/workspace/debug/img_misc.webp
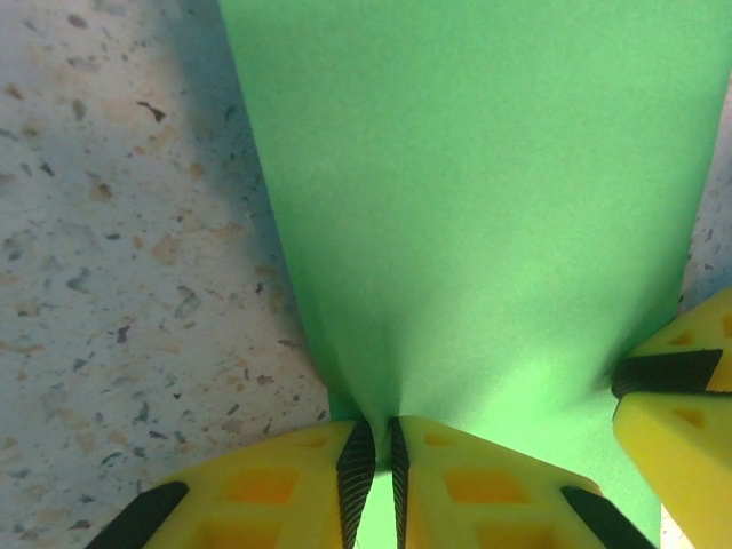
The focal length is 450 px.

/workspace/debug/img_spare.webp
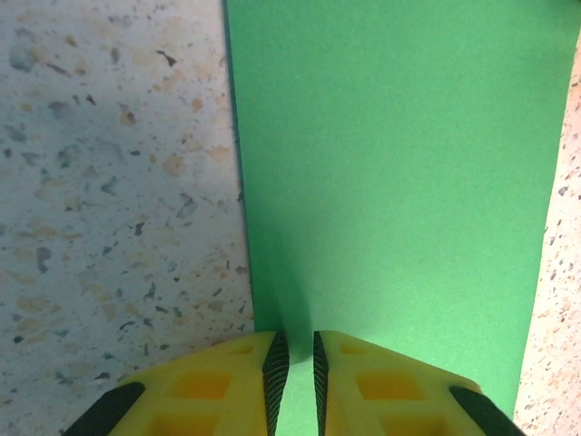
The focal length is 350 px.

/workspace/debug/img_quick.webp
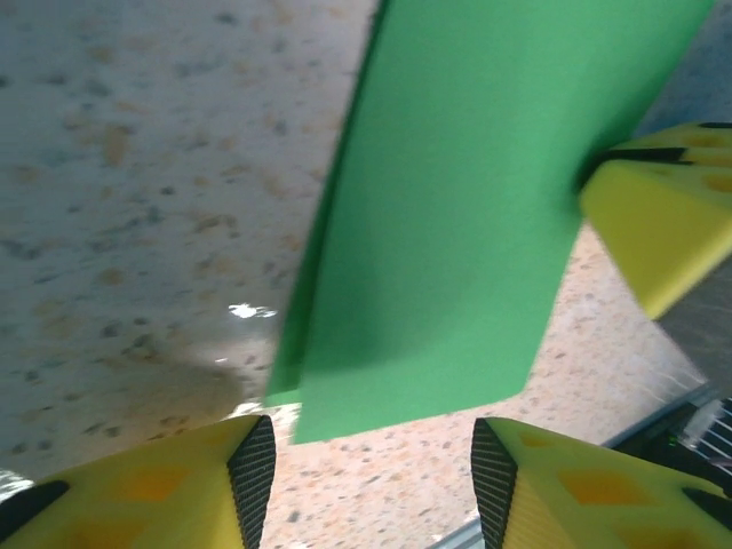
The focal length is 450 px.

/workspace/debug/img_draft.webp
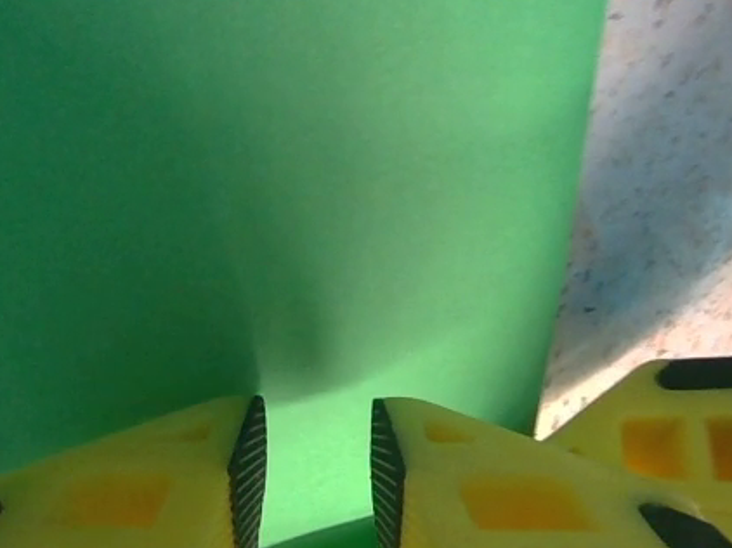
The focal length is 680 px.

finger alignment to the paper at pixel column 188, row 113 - Left by 1.4 cm, up by 4.7 cm
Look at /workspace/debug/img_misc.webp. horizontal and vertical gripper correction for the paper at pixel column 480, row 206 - Right by 2.0 cm, up by 4.6 cm
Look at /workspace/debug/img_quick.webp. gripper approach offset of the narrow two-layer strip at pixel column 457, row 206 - 3.5 cm
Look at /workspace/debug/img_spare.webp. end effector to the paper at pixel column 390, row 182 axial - 1.5 cm
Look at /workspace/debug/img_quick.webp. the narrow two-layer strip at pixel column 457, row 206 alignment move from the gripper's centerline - Right by 2.0 cm, up by 3.9 cm
